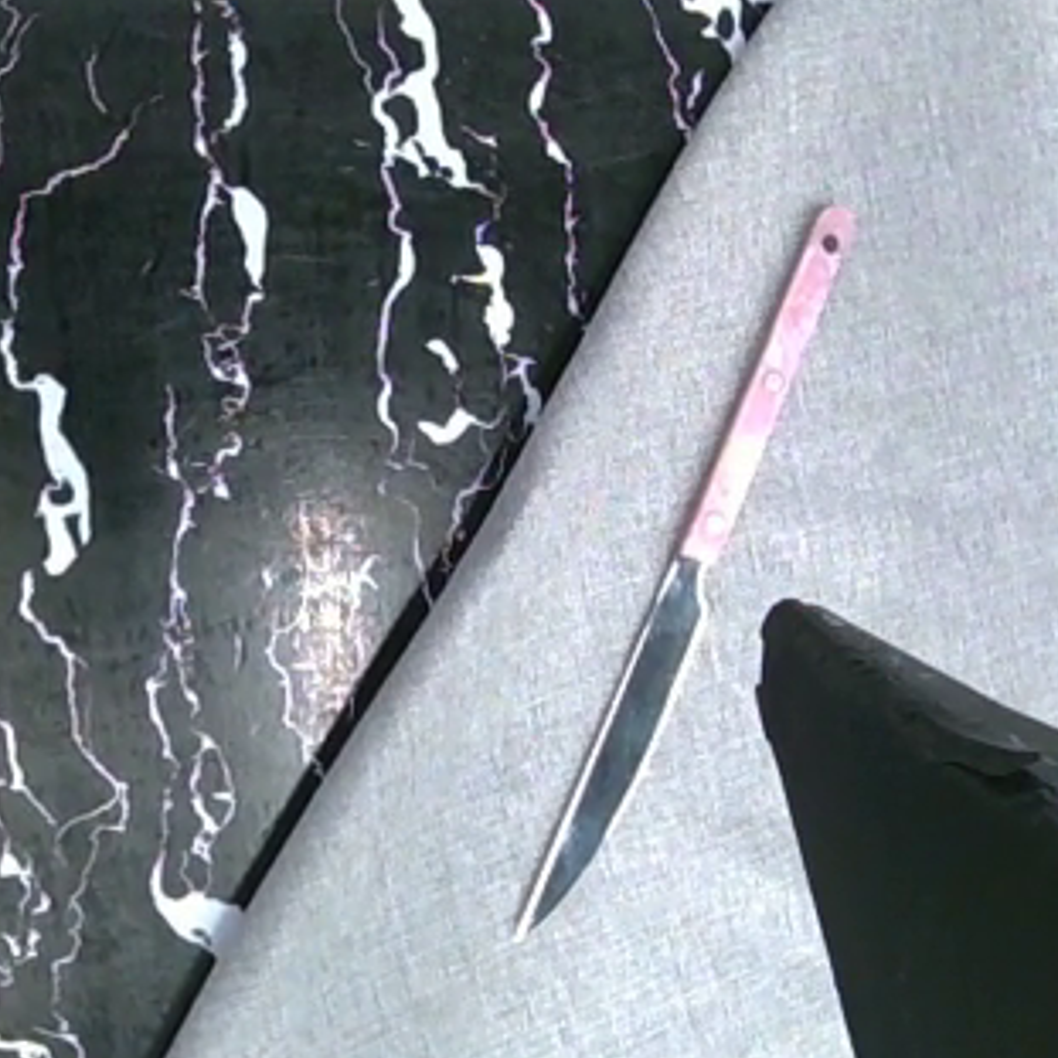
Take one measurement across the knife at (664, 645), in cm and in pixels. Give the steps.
Physical span ≈ 22.9 cm
Opposite edges: (552, 911), (848, 212)
Span in pixels = √((848 - 552)² + (911 - 212)²) = 759 px
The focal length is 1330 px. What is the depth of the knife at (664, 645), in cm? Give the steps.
Distance from the camera = focal length · physical span / span in pixels = 1330 · 22.9 / 759 = 40.1 cm
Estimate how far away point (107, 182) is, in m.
0.353
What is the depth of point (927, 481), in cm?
41.8
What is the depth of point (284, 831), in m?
0.368
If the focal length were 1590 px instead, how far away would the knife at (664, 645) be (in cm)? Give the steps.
Distance from the camera = focal length · physical span / span in pixels = 1590 · 22.9 / 759 = 48.0 cm
